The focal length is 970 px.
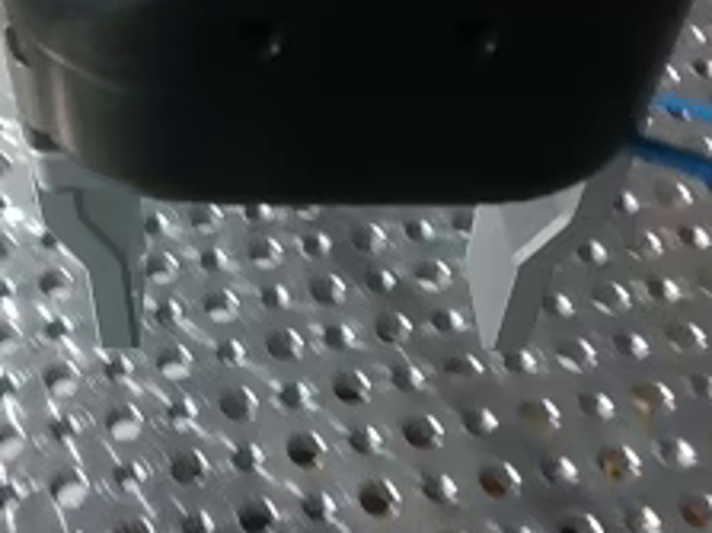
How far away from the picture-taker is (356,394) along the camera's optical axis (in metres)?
0.241

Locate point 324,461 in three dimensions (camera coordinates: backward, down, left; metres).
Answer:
(-0.231, 0.046, 0.008)

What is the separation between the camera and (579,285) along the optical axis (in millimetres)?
263

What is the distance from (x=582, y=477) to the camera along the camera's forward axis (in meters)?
0.234

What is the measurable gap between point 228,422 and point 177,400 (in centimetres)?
1.4

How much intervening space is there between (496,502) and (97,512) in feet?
0.303

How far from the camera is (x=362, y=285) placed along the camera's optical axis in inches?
10.16

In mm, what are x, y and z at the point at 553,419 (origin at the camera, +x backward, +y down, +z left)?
(-242, 37, -47)

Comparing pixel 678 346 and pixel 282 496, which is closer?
pixel 282 496

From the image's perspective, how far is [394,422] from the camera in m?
0.238

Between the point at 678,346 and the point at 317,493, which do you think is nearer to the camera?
the point at 317,493

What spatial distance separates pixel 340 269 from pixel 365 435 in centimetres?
4.7

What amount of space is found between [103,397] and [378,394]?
2.68 inches

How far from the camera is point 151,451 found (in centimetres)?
22.9

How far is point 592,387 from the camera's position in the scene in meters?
0.247

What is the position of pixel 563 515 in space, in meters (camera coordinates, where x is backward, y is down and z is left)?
(-0.229, 0.057, -0.047)

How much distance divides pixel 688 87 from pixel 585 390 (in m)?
0.110

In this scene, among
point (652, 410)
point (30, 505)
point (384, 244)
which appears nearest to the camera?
point (30, 505)

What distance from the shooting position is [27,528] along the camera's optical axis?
0.216 meters

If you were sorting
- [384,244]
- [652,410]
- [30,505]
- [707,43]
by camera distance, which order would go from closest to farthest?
1. [30,505]
2. [652,410]
3. [384,244]
4. [707,43]

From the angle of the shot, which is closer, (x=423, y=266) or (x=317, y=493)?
(x=317, y=493)

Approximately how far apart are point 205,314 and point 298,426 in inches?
1.55

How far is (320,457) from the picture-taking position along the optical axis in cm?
23.2
